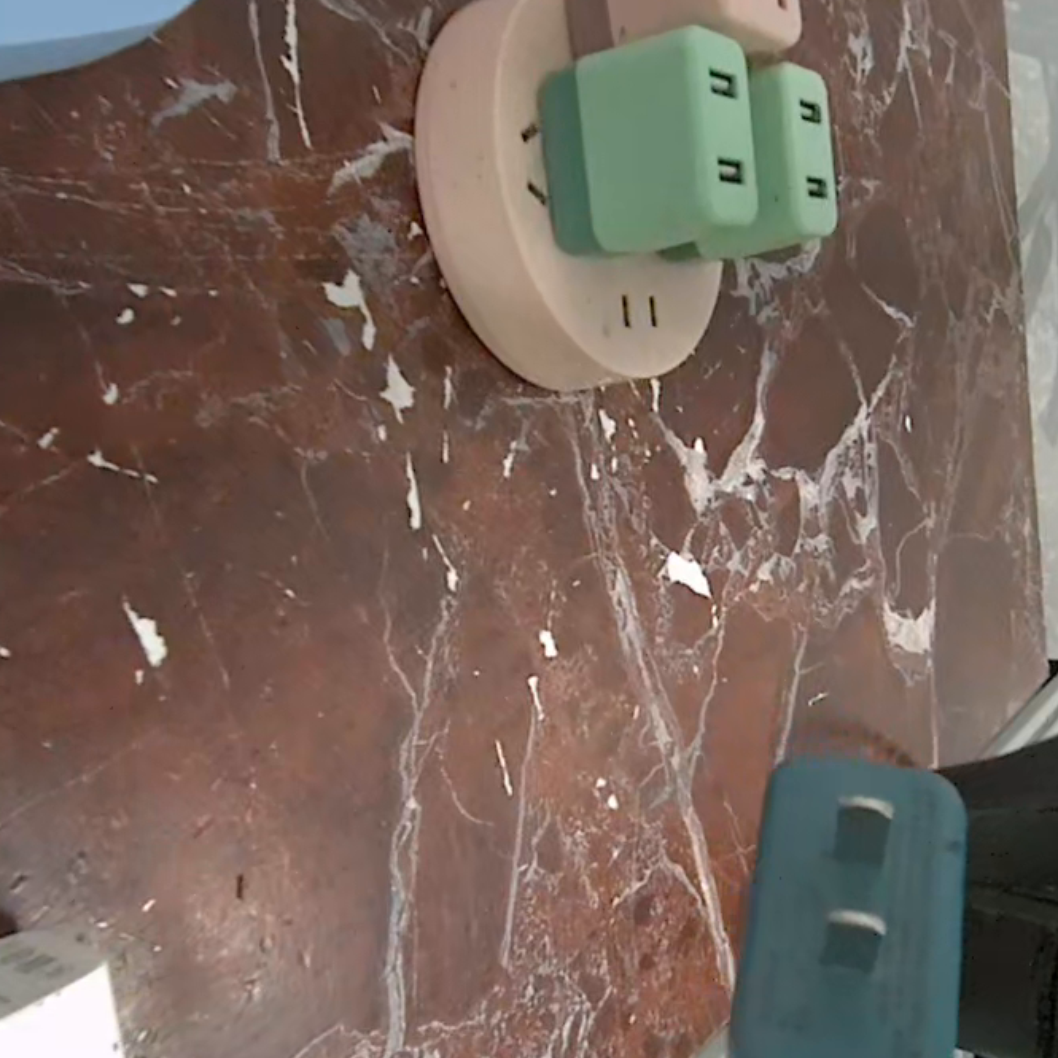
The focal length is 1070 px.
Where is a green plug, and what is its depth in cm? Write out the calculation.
Location: (788, 96)
Opposite edges: (757, 254), (819, 76)
Size in pixels = √((819 - 757)² + (254 - 76)²) = 188 px
Actual size ≈ 4.9 cm
Depth = focal length · actual size / size in pixels = 1070 · 4.9 / 188 = 27.9 cm
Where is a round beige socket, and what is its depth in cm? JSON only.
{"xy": [576, 322], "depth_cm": 27.5}
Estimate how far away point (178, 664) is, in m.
0.218
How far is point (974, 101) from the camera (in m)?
0.597
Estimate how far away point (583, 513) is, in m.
0.323
